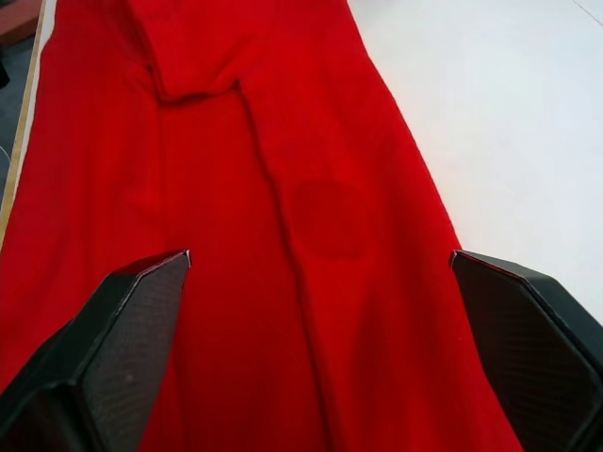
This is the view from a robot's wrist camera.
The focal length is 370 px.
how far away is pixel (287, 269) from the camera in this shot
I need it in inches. 5.4 in from the camera.
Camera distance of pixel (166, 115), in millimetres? Estimated at 179 mm.
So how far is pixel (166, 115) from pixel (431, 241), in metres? It comes to 0.136 m.
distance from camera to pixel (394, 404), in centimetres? 10.9 cm from the camera.
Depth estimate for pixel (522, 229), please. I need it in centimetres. Its depth is about 16.0 cm.
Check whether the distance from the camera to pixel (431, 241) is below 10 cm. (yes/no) No.
